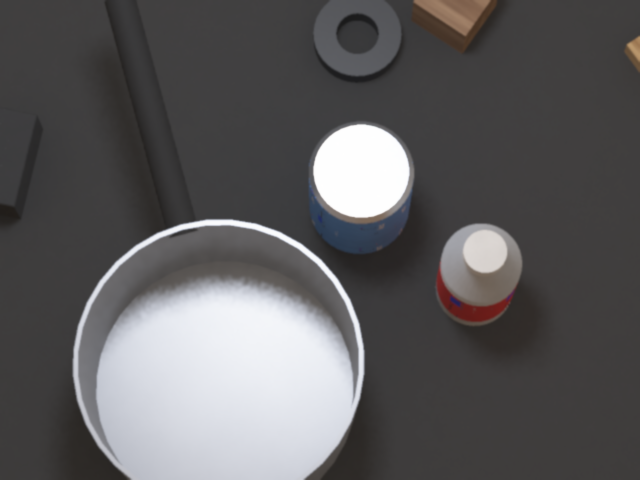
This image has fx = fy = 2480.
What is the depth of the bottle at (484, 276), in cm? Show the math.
True span ≈ 5.5 cm
Edges: (440, 264), (516, 285)
Span in the image = sqrt((516 - 440)^2 + (285 - 264)^2) = 79 px
Distance = focal length * true span / span in the image = 2480 * 5.5 / 79 = 172.7 cm
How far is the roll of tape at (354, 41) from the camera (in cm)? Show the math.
True span ≈ 6.4 cm
Edges: (314, 41), (400, 41)
Span in the image = 400 - 314 = 86 px
Distance = focal length * true span / span in the image = 2480 * 6.4 / 86 = 184.6 cm
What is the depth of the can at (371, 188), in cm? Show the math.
True span ≈ 7.2 cm
Edges: (309, 188), (411, 188)
Span in the image = 411 - 309 = 102 px
Distance = focal length * true span / span in the image = 2480 * 7.2 / 102 = 175.1 cm
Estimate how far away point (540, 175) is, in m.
1.85
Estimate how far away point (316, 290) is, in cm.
180.4
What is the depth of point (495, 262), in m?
1.71
